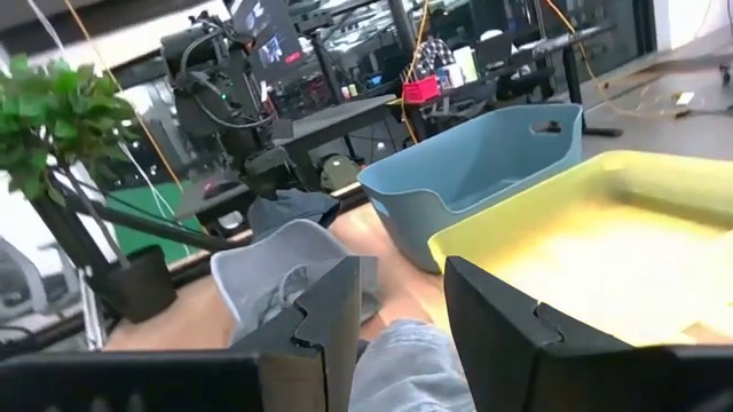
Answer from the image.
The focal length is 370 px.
How far should I advance the hand so its fingertips are level with the yellow bin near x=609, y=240? I need it in centimetres. Roughly is fine.
25 cm ahead.
How far left/right must the TCP travel to sit in line with the yellow bin? I need it in centimetres. Roughly is fine.
Best guess: 24 cm right.
